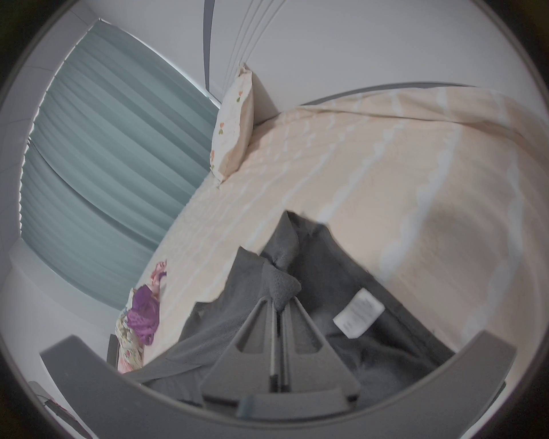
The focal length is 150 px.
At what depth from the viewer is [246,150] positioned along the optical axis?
538 millimetres

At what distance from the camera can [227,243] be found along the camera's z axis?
0.847 ft

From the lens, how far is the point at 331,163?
0.19 m

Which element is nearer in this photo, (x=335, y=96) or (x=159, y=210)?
(x=335, y=96)

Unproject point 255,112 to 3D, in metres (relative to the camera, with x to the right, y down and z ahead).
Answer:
(-0.085, -0.511, 0.609)

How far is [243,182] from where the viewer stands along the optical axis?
36.6 centimetres

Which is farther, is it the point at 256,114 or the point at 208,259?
the point at 256,114

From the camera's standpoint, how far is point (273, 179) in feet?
0.91

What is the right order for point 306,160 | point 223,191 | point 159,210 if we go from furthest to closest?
point 159,210, point 223,191, point 306,160

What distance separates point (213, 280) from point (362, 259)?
219mm

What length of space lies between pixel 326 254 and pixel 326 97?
14.38 inches

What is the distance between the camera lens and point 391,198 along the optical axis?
11.0 cm

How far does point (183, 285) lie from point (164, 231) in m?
1.44

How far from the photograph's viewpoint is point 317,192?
179 millimetres

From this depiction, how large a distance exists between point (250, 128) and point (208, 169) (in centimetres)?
102.9

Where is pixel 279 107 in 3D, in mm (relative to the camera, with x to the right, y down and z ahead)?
(23, -405, 454)

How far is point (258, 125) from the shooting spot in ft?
2.07

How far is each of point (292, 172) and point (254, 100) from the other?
1.664 feet

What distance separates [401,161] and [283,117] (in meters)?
0.46

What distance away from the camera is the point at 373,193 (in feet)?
0.41

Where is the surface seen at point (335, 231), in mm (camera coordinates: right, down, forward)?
(59, 11, 134)

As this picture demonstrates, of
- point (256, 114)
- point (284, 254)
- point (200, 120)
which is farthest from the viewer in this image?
point (200, 120)

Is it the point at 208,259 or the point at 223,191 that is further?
the point at 223,191
